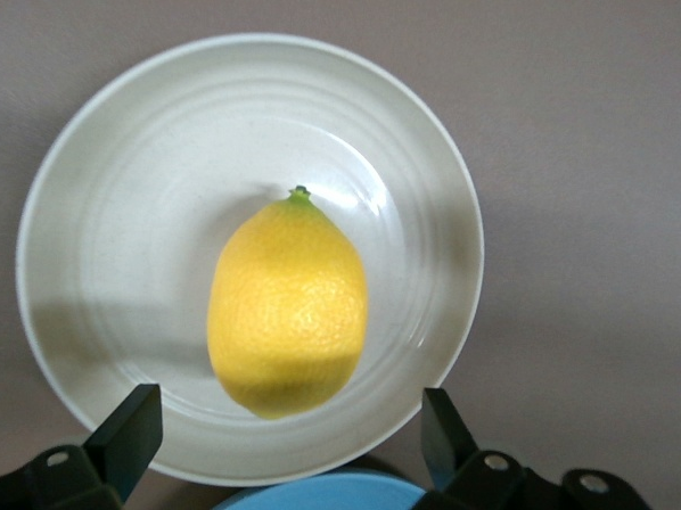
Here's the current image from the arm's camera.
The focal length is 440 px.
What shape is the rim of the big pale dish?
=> The rim of the dish is round, like a circle.
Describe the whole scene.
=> A yellow lemon with a green tip rests in a round, off-white dish on a plain grayish-brown surface. Two black gripper fingers reach in from the bottom corners, and part of a light blue object shows at the bottom edge.
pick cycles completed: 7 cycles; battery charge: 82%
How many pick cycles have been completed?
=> 7 pick cycles have been completed.
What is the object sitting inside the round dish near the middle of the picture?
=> A yellow lemon
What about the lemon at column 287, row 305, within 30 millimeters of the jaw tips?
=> No.
